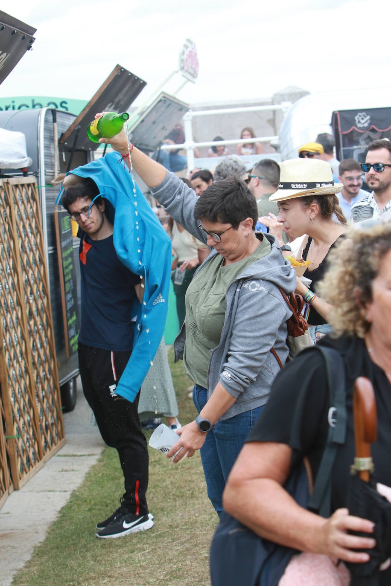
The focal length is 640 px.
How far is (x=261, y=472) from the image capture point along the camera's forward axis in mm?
1469

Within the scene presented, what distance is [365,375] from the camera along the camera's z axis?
147 cm

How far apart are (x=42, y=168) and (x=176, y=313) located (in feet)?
9.46

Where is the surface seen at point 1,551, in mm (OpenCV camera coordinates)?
(-1147, 1530, 3760)

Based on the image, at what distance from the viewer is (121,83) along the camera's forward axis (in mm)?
6129

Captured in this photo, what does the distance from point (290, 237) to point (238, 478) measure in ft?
7.16

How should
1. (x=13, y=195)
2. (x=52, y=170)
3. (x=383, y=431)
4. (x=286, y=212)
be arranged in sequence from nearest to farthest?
1. (x=383, y=431)
2. (x=286, y=212)
3. (x=13, y=195)
4. (x=52, y=170)

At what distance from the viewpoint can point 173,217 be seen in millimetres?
3033

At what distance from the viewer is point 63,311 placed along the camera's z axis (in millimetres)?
5898

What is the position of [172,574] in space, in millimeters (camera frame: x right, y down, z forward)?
(-125, 1514, 3416)

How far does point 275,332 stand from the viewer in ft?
8.03

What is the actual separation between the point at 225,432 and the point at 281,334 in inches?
18.1

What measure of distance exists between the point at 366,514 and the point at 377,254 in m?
0.60

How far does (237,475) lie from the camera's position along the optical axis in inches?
59.4

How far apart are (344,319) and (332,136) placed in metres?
6.96

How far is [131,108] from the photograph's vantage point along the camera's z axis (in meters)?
14.4

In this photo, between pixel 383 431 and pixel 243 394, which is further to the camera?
pixel 243 394

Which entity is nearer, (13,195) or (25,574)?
(25,574)

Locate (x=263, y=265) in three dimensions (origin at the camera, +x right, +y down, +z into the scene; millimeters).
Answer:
(267, -110, 2494)

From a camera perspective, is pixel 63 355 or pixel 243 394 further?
pixel 63 355

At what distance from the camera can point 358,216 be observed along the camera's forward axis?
509 centimetres

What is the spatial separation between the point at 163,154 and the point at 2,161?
7607 mm

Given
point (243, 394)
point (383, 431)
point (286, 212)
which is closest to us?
point (383, 431)
